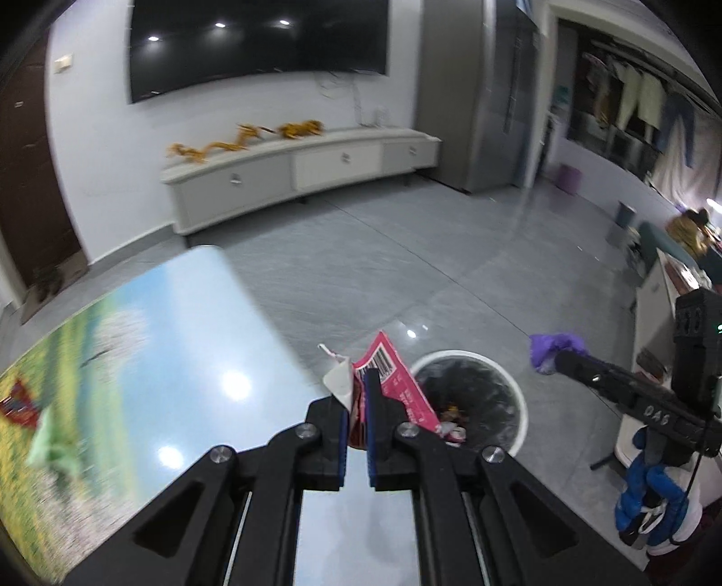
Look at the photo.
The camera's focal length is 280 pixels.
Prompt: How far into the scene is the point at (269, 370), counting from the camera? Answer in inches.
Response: 9.6

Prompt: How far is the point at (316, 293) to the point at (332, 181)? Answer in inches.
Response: 32.0

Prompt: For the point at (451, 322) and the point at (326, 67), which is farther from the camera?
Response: point at (326, 67)

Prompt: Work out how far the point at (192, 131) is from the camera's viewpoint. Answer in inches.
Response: 40.7

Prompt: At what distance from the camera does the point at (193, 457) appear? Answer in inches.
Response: 6.8

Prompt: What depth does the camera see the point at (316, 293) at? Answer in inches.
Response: 39.7

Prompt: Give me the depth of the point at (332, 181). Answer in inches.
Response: 58.2

